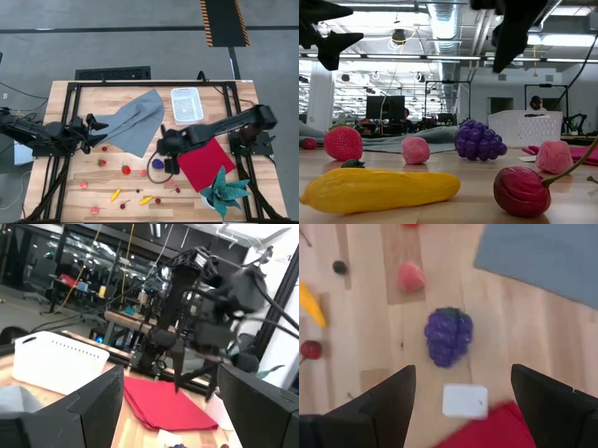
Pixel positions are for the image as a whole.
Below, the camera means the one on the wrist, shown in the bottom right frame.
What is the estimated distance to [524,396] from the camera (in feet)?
0.30

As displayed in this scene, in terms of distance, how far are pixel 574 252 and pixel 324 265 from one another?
0.29 meters

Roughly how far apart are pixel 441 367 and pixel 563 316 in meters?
0.15

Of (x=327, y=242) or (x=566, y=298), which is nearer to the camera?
(x=566, y=298)

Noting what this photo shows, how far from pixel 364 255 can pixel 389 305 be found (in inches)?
2.73

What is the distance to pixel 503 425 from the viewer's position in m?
0.21

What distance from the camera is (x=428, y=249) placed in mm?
237

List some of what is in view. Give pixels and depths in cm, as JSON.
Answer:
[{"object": "small white cube", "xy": [464, 401], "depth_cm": 22.5}, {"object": "pink berry", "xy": [410, 277], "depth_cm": 21.3}]

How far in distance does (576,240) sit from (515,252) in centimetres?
6.7

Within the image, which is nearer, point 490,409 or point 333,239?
point 490,409

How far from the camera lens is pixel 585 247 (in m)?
0.22

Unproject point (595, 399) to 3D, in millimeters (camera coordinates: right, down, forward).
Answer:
(48, 21, 67)

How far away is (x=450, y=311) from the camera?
194 millimetres

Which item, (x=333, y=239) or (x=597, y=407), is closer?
(x=597, y=407)

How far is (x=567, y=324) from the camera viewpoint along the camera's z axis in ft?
0.73

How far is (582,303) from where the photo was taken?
223 millimetres

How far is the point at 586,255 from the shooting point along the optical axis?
222 millimetres

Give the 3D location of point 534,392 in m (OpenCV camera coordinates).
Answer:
(0.035, 0.024, 0.084)
